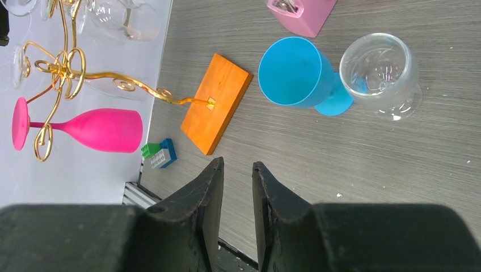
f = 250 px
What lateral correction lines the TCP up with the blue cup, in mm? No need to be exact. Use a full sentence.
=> Relative to the jaws, the side-to-side position of the blue cup is 90 mm right.
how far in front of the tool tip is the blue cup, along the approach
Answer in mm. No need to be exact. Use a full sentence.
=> Ignoring sideways offset, the blue cup is ahead of the fingertips along the tool axis by 218 mm.
